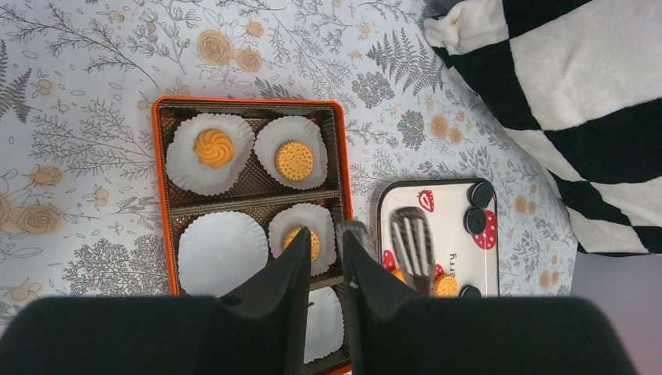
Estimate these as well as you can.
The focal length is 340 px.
**How far to the side of the end effector does the orange box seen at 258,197 lie?**
Left: 8.3 cm

**tcp to the orange swirl cookie seen at 212,144 along the approach axis, how far**
~18.5 cm

**Looking down the gripper's axis, how far ahead of the tips is the orange box?**
~16.0 cm

